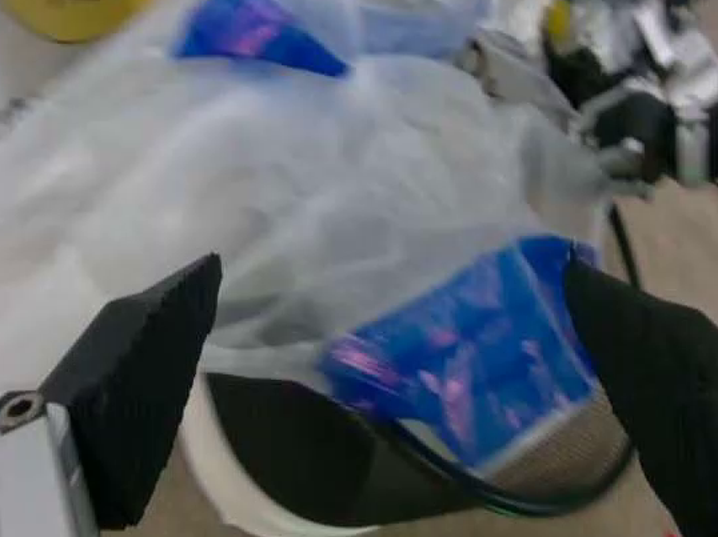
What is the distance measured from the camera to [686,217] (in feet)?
2.91

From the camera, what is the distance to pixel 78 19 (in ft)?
1.00

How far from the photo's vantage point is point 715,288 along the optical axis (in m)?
0.82

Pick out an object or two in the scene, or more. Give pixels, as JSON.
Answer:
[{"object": "bag", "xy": [330, 215]}]

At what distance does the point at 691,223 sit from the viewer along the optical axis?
881 millimetres

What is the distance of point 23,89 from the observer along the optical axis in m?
0.30

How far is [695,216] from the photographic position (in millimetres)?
894
